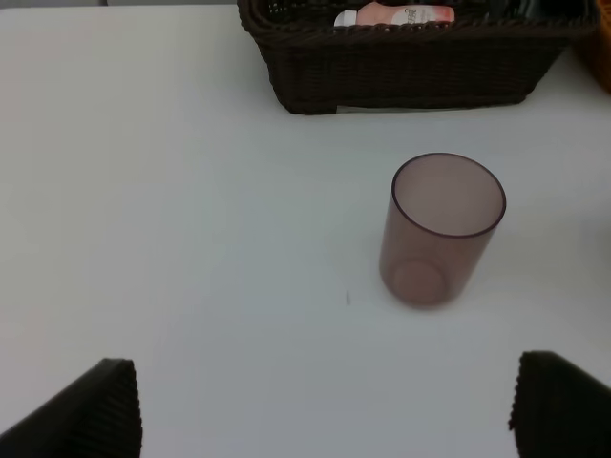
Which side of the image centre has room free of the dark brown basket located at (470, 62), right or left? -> left
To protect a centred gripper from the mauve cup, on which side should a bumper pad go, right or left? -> right
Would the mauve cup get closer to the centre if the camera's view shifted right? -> yes
